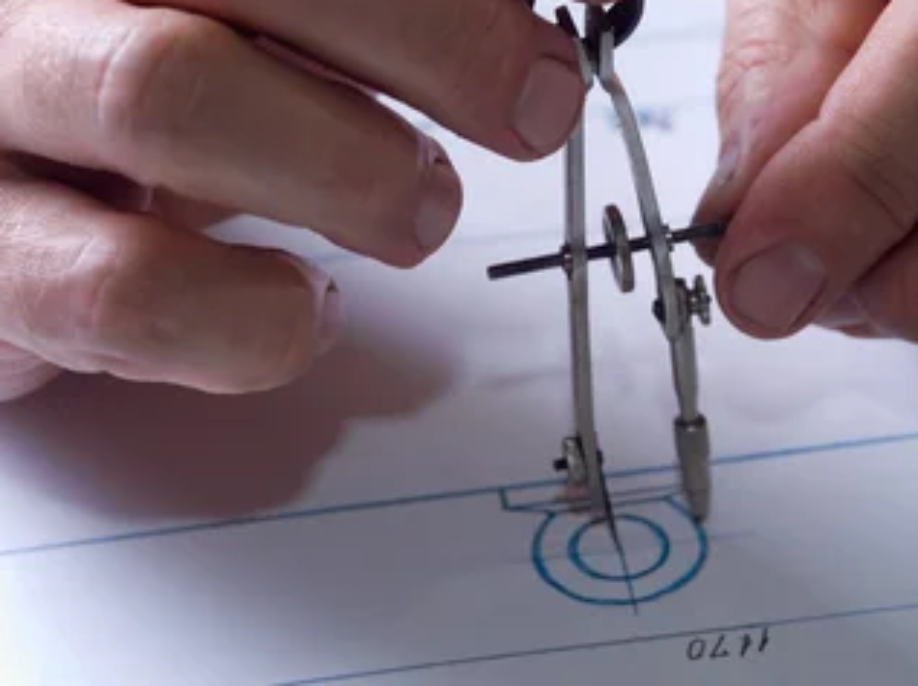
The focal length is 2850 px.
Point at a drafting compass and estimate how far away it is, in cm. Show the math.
Pixel: (624, 253)
Edge pixels: (589, 10), (699, 519)
Size in the image = √((699 - 589)² + (519 - 10)²) = 521 px
Real size ≈ 8.3 cm
Depth = focal length × real size / size in the image = 2850 × 8.3 / 521 = 45.4 cm
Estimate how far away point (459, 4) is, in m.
0.427
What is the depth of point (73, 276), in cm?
43.4
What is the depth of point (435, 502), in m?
0.472
